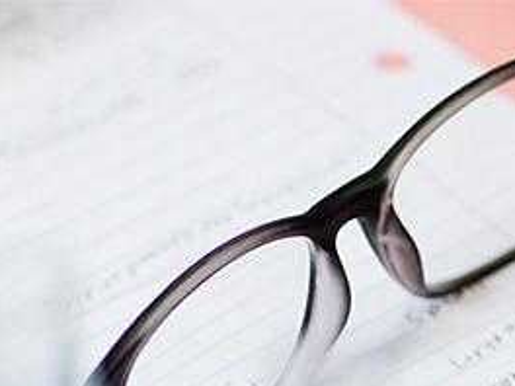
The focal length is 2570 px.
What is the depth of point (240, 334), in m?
0.50
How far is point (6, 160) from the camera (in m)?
0.54
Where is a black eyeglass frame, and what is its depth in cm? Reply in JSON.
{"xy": [410, 275], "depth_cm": 50.0}
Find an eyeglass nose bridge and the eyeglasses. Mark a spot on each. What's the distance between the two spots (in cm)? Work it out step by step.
Eyeglass nose bridge: at (377, 227), depth ≈ 49.7 cm
Eyeglasses: at (430, 254), depth ≈ 51.6 cm
Difference across the image ≈ 1.1 cm
Depth difference = 51.6 - 49.7 = 1.9 cm
Straight-line distance = sqrt(difference across the image^2 + depth difference^2) = sqrt(1.1^2 + 1.9^2) = 2.2 cm
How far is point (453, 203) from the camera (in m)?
0.53
